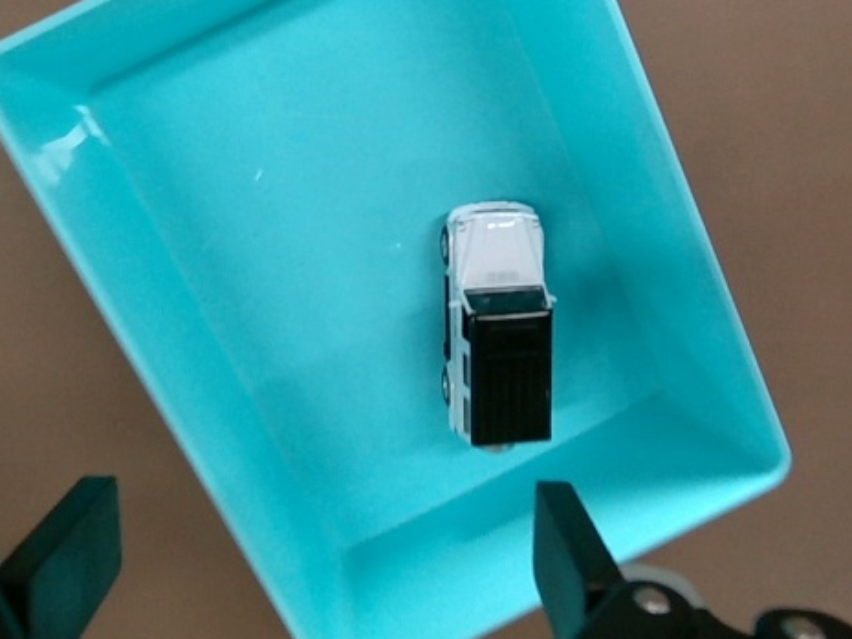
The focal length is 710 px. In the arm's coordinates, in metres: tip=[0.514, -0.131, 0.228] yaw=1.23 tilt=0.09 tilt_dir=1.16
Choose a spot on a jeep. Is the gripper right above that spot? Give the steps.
Jeep: pixel (495, 328)
Going straight down, the gripper lands at: (318, 296)
Offset right in the picture ≈ 0.087 m
Offset up in the picture ≈ -0.009 m
Picture right, in the arm's axes = (cos(yaw), sin(yaw)) = (cos(1.23), sin(1.23)) = (0.334, 0.942)
Picture up, in the arm's axes = (-sin(yaw), cos(yaw)) = (-0.942, 0.334)
Move = offset right × picture right + offset up × picture up = 0.087 × (0.334, 0.942) + (-0.009) × (-0.942, 0.334) = (0.038, 0.079) m
New position = tip + move = (0.514, -0.131) + (0.038, 0.079) = (0.552, -0.052) m
Length of the move = √(0.038² + 0.079²) = 0.088 m
Lined up (within 0.02 m)? 0.088 ≥ 0.02, so no
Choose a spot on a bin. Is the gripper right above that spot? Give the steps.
Bin: pixel (65, 108)
Going straight down, the gripper lands at: (318, 296)
Offset right in the picture ≈ -0.121 m
Offset up in the picture ≈ 0.101 m
Picture right, in the arm's axes = (cos(yaw), sin(yaw)) = (cos(1.23), sin(1.23)) = (0.334, 0.942)
Picture up, in the arm's axes = (-sin(yaw), cos(yaw)) = (-0.942, 0.334)
Move = offset right × picture right + offset up × picture up = -0.121 × (0.334, 0.942) + 0.101 × (-0.942, 0.334) = (-0.136, -0.080) m
New position = tip + move = (0.514, -0.131) + (-0.136, -0.080) = (0.378, -0.211) m
Length of the move = √((-0.136)² + (-0.080)²) = 0.158 m
Lined up (within 0.02 m)? 0.158 ≥ 0.02, so no
